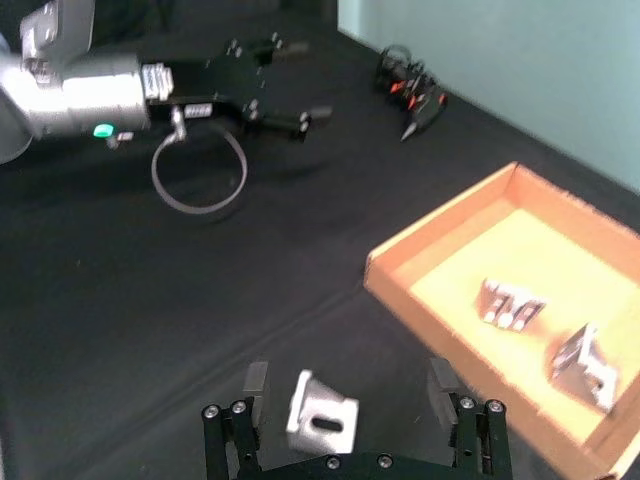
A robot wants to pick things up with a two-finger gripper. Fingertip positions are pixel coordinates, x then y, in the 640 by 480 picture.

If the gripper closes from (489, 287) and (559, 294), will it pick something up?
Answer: No

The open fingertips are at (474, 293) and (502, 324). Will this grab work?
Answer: No

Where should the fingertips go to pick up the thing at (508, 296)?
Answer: [[460, 294], [542, 334]]

